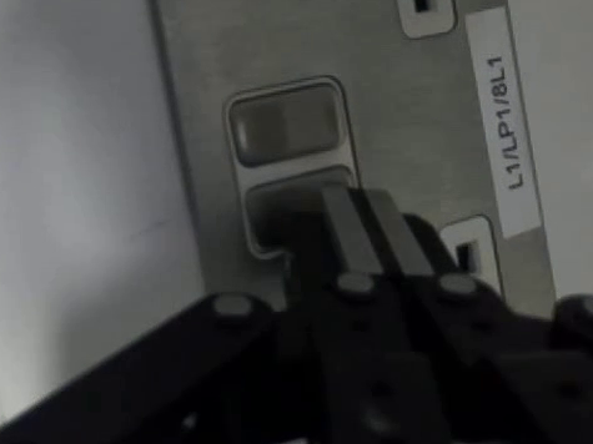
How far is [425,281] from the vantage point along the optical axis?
133mm

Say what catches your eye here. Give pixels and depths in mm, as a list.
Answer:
- grey metal wall socket [320, 36]: 174 mm

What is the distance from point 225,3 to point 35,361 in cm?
7.6

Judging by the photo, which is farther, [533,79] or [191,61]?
[533,79]

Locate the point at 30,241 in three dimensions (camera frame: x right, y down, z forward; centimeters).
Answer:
(-4.7, 0.3, 14.7)

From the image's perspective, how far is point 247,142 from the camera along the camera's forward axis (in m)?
0.167

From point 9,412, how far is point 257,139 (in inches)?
2.70

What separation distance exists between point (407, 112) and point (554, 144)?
4.3 cm

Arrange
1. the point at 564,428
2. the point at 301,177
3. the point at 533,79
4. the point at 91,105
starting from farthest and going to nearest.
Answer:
the point at 533,79
the point at 301,177
the point at 91,105
the point at 564,428

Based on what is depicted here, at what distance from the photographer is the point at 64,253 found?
150 mm

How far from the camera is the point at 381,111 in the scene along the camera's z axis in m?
0.183

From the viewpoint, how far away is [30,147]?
14.6 cm

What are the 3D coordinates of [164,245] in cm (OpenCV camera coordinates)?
(-2.5, 0.4, 16.1)

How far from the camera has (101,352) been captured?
156mm

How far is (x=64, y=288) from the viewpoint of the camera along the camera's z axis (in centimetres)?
15.1

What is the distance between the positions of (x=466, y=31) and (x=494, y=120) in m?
0.021

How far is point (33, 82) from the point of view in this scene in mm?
145
